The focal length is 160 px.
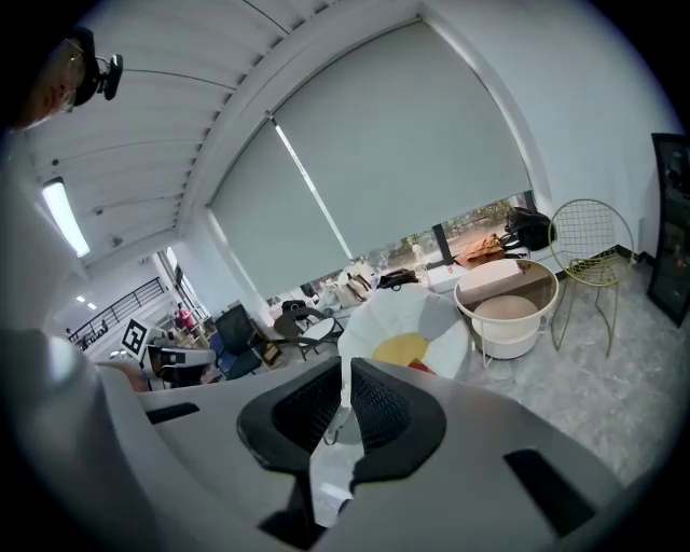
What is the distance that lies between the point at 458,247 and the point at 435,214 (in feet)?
1.59

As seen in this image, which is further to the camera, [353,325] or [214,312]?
[214,312]

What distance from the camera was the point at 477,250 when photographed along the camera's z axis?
104.7 cm

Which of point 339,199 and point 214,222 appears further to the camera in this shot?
point 214,222

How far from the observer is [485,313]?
34.63 inches

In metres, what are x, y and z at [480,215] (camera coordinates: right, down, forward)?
(1.194, -0.570, 1.177)

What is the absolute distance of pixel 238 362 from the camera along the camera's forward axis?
148.4 centimetres

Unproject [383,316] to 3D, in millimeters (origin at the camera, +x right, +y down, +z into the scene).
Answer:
(265, 288, 1189)

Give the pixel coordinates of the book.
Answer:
[419, 367]

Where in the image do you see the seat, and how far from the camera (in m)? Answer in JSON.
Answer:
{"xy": [415, 318], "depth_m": 1.065}

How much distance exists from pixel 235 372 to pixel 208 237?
1.95 meters

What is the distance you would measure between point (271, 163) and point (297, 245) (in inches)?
36.07

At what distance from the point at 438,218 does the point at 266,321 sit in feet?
8.42

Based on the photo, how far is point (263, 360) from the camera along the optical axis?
4.592ft

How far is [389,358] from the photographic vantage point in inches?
39.87

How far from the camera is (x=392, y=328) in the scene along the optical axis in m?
1.17

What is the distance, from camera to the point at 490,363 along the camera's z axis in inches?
28.50

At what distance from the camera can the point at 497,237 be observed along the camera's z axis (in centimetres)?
99.7

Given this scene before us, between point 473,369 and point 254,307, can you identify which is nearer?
point 473,369
